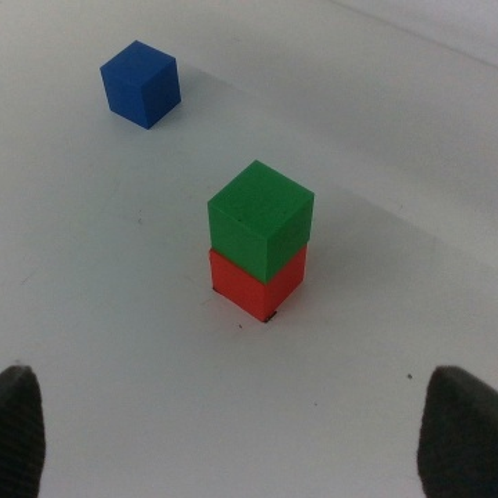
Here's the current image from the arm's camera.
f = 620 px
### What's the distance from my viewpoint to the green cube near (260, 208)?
Roughly 397 mm

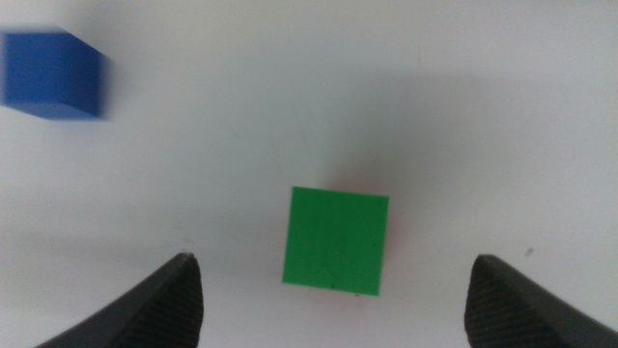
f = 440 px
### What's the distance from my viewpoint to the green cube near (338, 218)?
Roughly 221 mm

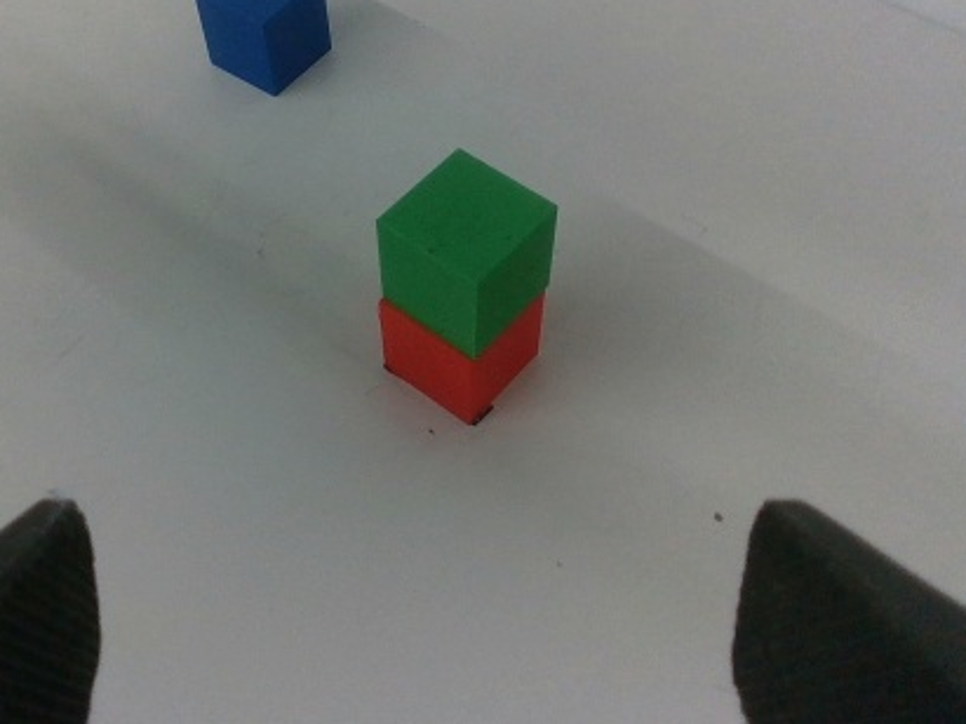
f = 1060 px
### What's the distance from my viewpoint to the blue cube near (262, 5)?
Roughly 557 mm

